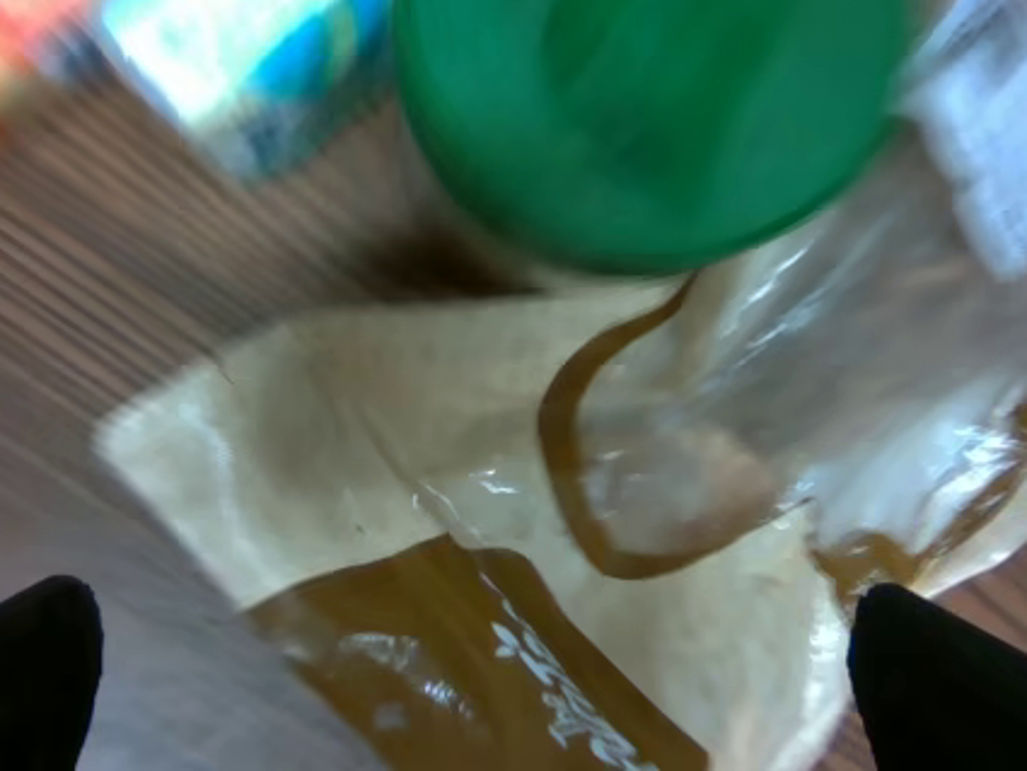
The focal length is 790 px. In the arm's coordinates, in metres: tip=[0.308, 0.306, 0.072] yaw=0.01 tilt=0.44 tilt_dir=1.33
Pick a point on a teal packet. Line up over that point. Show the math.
Teal packet: pixel (238, 32)
Going straight down, the gripper lands at: (455, 536)
Gap right in the picture ≈ -0.035 m
Gap up in the picture ≈ 0.082 m
Picture right, in the arm's axes = (cos(yaw), sin(yaw)) = (cos(0.01), sin(0.01)) = (1.000, 0.010)
Picture up, in the arm's axes = (-sin(yaw), cos(yaw)) = (-0.010, 1.000)
Move = gap right * picture right + gap up * picture up = -0.035 * (1.000, 0.010) + 0.082 * (-0.010, 1.000) = (-0.036, 0.082) m
Goal = tip + move = (0.308, 0.306) + (-0.036, 0.082) = (0.272, 0.388) m
Distance to move = sqrt((-0.036)^2 + 0.082^2) = 0.090 m
Lined up already (within 0.02 m)? 0.090 >= 0.02, so no
